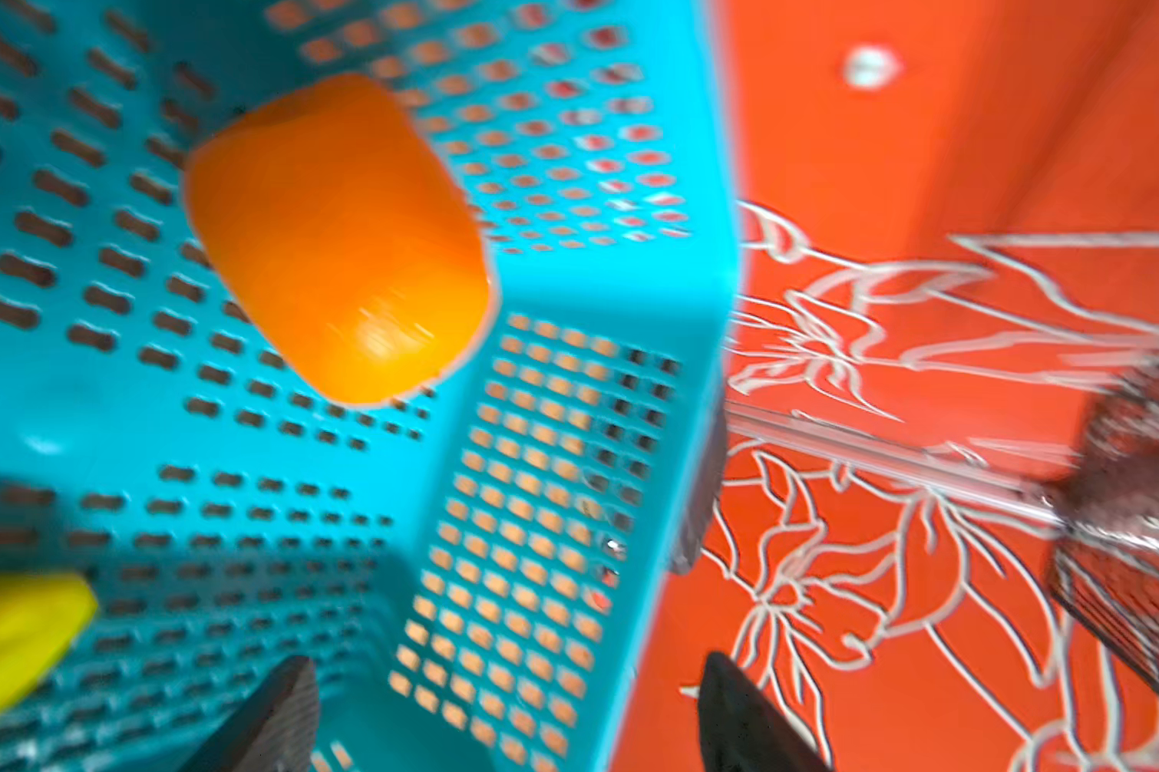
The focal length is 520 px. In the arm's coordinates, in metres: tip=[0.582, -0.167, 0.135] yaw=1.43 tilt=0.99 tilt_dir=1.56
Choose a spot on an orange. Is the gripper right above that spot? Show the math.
Orange: at (325, 202)
Where the gripper would land: (191, 499)
Error right in the picture ≈ 0.006 m
Error up in the picture ≈ 0.077 m
Picture right, in the arm's axes = (cos(yaw), sin(yaw)) = (cos(1.43), sin(1.43)) = (0.140, 0.990)
Picture up, in the arm's axes = (-sin(yaw), cos(yaw)) = (-0.990, 0.140)
Move = error right * picture right + error up * picture up = 0.006 * (0.140, 0.990) + 0.077 * (-0.990, 0.140) = (-0.075, 0.017) m
New position = tip + move = (0.582, -0.167) + (-0.075, 0.017) = (0.507, -0.150) m
Distance to move = sqrt((-0.075)^2 + 0.017^2) = 0.077 m
Lined up (within 0.02 m)? 0.077 >= 0.02, so no
